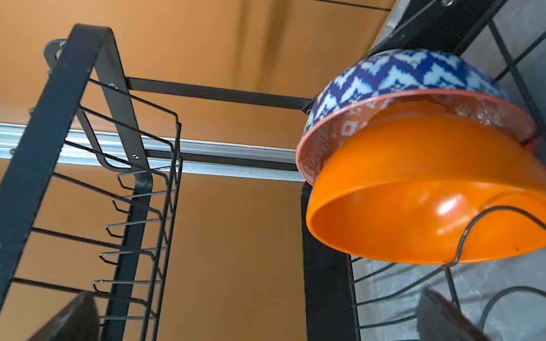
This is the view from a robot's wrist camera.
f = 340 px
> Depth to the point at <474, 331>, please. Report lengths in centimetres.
8.3 cm from the camera.
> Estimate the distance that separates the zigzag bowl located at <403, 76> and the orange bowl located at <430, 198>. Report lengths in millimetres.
That's roughly 87 mm.
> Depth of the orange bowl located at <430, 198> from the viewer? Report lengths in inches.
Close to 8.4 in.
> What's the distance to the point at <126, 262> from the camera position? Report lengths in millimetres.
That's 322 mm.
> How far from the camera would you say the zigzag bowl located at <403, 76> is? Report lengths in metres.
Roughly 0.154 m.
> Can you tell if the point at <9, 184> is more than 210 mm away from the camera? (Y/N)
N
